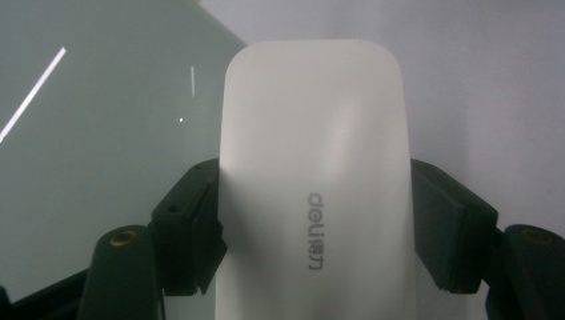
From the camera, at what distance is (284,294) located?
77 millimetres

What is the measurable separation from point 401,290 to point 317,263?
2.3cm

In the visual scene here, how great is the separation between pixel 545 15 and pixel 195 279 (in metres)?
0.244

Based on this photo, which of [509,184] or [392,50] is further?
[392,50]

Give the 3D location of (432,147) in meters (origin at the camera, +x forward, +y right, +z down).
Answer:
(0.171, 0.089, -0.008)

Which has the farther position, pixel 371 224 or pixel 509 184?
pixel 509 184

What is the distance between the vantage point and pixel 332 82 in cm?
9.0

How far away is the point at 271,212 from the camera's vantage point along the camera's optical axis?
8.1cm

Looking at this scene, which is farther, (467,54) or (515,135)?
(467,54)

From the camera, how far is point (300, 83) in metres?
0.090

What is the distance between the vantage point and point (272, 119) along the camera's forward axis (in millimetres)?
87

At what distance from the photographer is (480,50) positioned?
18.7 centimetres

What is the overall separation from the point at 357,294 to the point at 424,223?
26 mm

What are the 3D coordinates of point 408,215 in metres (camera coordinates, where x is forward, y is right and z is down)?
(0.080, 0.035, 0.015)

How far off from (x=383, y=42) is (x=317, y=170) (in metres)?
0.189

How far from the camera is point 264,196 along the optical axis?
0.268 ft

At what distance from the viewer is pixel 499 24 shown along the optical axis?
0.622 feet

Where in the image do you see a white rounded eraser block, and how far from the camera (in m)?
[313,174], 0.082 m
